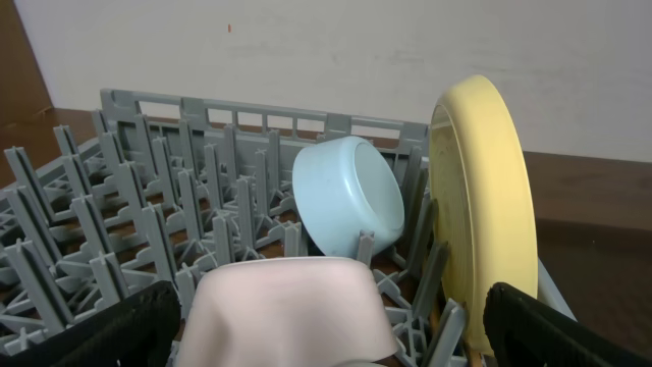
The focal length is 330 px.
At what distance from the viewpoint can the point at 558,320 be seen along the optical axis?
2.73 inches

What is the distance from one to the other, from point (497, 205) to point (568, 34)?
527 mm

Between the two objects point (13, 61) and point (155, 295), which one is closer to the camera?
point (155, 295)

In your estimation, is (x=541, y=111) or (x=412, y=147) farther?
(x=541, y=111)

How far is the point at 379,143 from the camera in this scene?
43.6 centimetres

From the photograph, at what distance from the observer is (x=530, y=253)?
0.460ft

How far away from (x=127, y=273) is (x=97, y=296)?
0.087 ft

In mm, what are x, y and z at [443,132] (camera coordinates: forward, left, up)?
(207, -72, 33)

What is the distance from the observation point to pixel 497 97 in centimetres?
16.7

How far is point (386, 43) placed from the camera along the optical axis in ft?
1.73

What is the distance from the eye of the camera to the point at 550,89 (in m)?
0.55

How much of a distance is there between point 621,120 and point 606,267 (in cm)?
36.7

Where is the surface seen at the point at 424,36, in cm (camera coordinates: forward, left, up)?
(51.9, -15.1, 23.3)

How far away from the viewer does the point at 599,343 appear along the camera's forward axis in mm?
61

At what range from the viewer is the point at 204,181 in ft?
1.42

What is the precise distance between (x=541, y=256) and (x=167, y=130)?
1.599 feet
